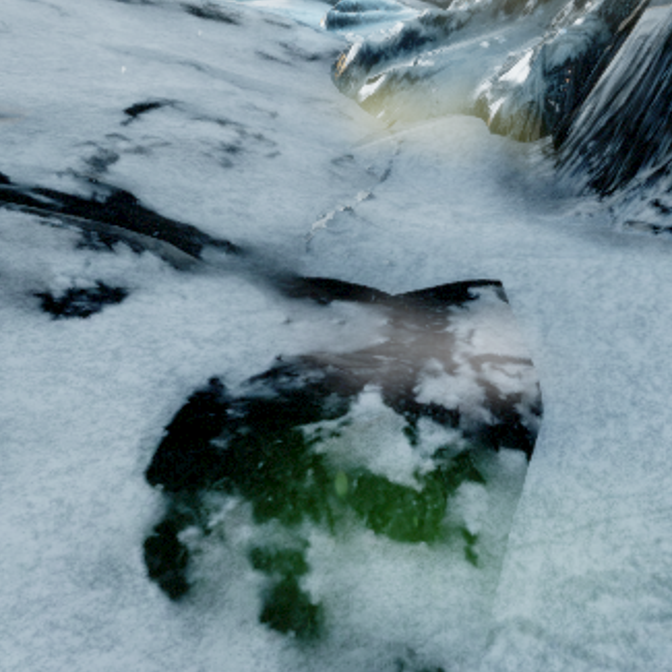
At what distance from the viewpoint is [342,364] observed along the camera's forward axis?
12.5 ft

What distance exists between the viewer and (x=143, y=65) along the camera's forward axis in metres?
8.76

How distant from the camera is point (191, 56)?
32.1 ft

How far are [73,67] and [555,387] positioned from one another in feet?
23.5

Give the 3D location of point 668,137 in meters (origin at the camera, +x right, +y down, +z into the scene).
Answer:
(2.88, -1.70, 5.19)

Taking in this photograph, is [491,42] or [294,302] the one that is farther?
[491,42]

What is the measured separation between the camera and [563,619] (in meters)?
2.80

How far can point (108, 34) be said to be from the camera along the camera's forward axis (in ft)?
32.1

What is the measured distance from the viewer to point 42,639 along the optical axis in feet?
8.88

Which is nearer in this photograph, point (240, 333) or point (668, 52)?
point (240, 333)

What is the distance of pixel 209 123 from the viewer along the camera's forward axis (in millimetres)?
7234

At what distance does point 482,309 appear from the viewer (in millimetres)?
4328

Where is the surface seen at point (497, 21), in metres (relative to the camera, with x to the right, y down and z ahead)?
(2.47, -4.85, 9.32)

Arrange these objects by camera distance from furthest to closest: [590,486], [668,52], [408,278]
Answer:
[668,52] → [408,278] → [590,486]

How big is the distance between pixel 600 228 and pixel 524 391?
7.72 ft

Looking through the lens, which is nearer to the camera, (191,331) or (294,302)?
(191,331)

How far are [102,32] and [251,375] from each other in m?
8.24

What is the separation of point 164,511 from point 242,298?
5.30 ft

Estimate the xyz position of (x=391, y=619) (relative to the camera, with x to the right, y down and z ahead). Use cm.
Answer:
(24, 107, 282)

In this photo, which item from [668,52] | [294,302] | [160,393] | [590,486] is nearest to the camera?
[590,486]

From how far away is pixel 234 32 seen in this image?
37.0ft

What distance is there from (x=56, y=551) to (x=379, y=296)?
8.03 feet

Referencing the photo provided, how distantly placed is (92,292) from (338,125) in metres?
5.36
